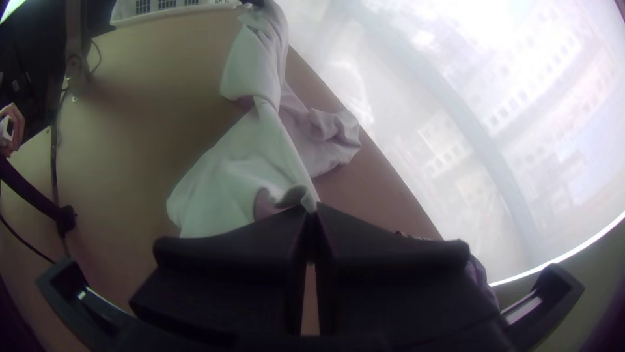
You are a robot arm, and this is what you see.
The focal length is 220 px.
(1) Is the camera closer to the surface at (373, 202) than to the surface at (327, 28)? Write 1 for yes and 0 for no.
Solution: 1
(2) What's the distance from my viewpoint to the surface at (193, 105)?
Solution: Roughly 44.0 centimetres.
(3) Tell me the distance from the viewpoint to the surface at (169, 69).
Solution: About 46.2 centimetres.
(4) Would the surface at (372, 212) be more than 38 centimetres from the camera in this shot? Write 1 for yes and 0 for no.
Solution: 1
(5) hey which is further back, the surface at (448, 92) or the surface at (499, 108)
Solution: the surface at (448, 92)
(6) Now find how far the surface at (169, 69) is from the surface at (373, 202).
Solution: Looks like 60.4 centimetres.
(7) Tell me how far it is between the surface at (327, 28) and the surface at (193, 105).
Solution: Just about 65.8 centimetres.
